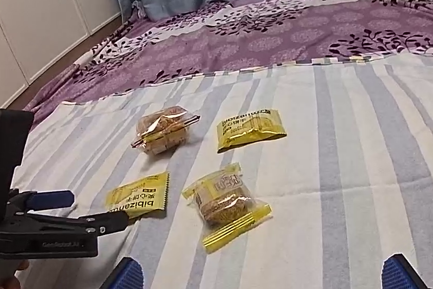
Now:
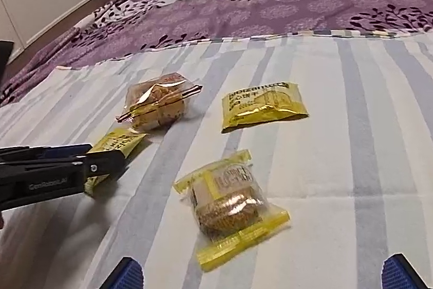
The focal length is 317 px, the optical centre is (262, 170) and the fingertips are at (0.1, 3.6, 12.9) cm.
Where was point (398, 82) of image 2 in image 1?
[362, 102]
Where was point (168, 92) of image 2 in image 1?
[173, 122]
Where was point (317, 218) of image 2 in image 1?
[292, 210]
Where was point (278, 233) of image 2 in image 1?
[263, 222]
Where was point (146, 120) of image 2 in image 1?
[155, 145]
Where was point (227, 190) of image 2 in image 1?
[223, 191]
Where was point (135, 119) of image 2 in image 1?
[147, 144]
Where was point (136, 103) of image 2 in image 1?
[146, 131]
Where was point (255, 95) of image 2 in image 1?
[243, 121]
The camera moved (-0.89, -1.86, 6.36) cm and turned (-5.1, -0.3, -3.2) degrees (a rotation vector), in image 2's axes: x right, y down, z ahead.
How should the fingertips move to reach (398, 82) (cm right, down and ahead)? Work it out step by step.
Same point in image 1: (362, 102)
Lens distortion: too large to triangulate
Estimated depth: about 28.6 cm
Right of the camera: about 13.5 cm
Down from the camera: about -8.7 cm
From the fingertips = (right, down, depth) - fingertips = (13.5, -8.7, 28.6) - (0.1, 3.6, 12.9) = (13.4, -12.3, 15.7) cm
Is that point where the fingertips would close? no
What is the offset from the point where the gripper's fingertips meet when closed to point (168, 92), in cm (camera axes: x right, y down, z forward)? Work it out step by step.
Same point in image 1: (173, 122)
Lens distortion: small
Without the rotation = (173, 122) rotated by (5.1, 0.3, 3.2) degrees = (177, 88)
Shift in x = 177 - 168 = 9 px, too small to triangulate
Estimated depth: about 27.1 cm
Right of the camera: about -8.4 cm
Down from the camera: about -7.0 cm
From the fingertips = (right, down, depth) - fingertips = (-8.4, -7.0, 27.1) - (0.1, 3.6, 12.9) = (-8.5, -10.6, 14.2) cm
Is that point where the fingertips would close? no
